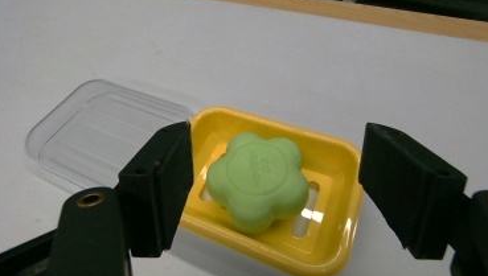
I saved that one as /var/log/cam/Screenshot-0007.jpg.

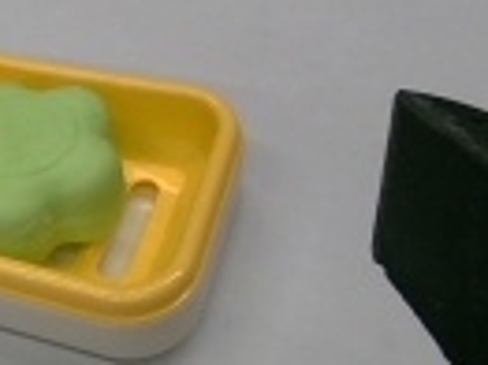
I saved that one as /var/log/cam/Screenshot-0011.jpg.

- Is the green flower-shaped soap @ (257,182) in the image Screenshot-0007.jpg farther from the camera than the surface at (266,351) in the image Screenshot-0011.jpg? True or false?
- false
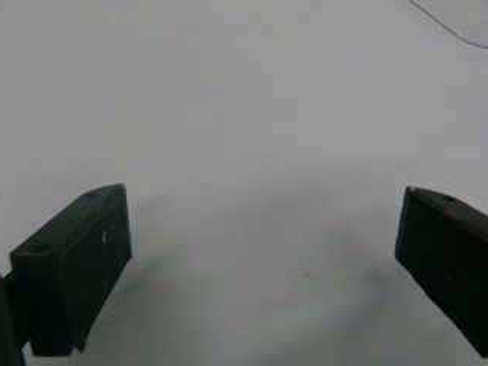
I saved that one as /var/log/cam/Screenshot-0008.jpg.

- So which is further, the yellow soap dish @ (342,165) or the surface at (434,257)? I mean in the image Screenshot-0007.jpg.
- the yellow soap dish @ (342,165)
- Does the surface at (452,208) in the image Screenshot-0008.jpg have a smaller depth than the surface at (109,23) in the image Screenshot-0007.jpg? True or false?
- true
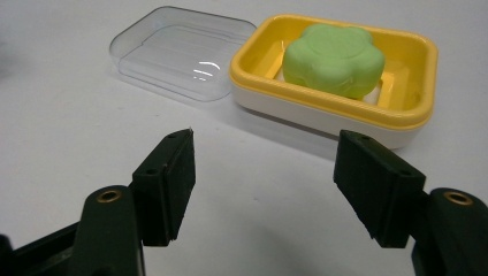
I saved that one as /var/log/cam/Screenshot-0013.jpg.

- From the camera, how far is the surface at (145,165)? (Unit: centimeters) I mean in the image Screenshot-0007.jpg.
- approximately 7 centimetres
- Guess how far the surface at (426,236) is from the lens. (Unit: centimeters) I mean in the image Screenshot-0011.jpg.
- approximately 10 centimetres
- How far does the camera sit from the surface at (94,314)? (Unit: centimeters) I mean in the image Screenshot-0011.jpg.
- approximately 22 centimetres
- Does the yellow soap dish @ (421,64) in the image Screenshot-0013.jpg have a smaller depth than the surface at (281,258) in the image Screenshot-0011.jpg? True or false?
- true
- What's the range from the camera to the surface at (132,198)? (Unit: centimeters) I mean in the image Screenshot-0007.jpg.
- approximately 7 centimetres
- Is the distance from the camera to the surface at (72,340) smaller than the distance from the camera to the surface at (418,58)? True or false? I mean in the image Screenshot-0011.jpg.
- true
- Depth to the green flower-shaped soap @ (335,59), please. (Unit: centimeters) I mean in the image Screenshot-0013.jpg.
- approximately 15 centimetres
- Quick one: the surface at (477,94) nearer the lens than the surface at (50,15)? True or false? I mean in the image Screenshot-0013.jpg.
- true
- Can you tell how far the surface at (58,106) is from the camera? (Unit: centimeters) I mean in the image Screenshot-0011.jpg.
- approximately 26 centimetres
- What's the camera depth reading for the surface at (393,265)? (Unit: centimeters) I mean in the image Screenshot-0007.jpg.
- approximately 18 centimetres
